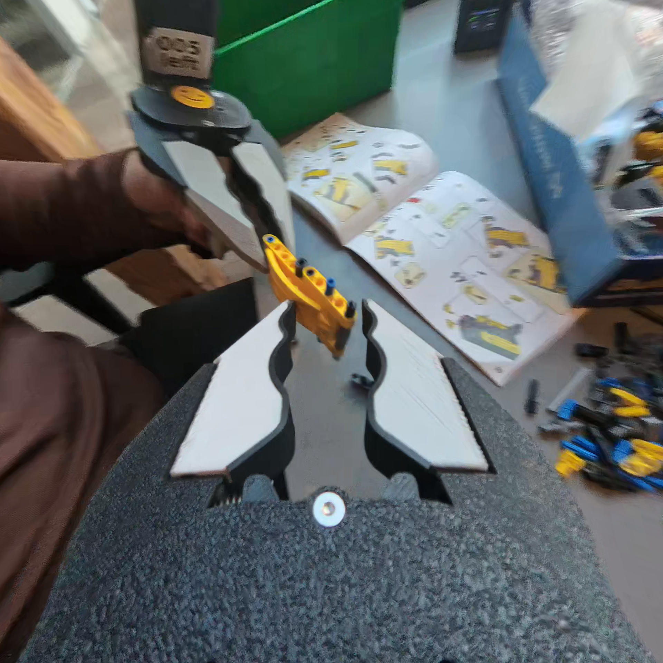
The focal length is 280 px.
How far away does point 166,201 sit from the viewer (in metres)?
0.218

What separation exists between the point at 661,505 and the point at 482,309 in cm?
14.8

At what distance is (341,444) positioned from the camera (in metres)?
0.203

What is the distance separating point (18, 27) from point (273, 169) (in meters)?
4.684

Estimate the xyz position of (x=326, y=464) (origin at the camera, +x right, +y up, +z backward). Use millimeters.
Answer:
(-3, -95, -199)

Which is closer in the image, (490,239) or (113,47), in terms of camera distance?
(490,239)

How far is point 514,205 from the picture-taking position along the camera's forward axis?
10.01 inches

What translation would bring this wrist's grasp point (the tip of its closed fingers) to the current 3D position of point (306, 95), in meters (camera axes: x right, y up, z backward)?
(-0.030, 0.268, -0.180)

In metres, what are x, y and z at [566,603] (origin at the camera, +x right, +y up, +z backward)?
(0.035, -0.040, -0.041)

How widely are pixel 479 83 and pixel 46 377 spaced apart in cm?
56.3

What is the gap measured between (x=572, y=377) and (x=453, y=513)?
20.1 centimetres

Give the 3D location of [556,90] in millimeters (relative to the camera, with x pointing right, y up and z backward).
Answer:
(144, 154, -177)

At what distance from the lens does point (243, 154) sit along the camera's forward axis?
0.189 metres

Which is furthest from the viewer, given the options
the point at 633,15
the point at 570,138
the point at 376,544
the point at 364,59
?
the point at 364,59

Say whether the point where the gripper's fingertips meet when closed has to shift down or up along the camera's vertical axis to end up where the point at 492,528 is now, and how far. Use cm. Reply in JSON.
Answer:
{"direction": "down", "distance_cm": 4.9}

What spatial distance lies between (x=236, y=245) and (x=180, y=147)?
0.076 meters

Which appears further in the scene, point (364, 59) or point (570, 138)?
point (364, 59)

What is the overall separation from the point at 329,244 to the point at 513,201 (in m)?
0.174

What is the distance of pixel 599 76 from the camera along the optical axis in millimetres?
164

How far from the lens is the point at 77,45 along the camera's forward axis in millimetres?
2828

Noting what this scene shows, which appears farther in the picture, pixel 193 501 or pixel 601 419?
pixel 601 419

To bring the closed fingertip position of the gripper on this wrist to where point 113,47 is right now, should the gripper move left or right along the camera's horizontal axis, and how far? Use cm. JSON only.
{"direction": "left", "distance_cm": 213.6}

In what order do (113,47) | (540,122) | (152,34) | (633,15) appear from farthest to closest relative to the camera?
1. (113,47)
2. (540,122)
3. (152,34)
4. (633,15)

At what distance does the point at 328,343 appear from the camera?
155 mm

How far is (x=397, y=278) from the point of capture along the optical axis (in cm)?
23.8

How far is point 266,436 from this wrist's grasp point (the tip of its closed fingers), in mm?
94

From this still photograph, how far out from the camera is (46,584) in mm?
211
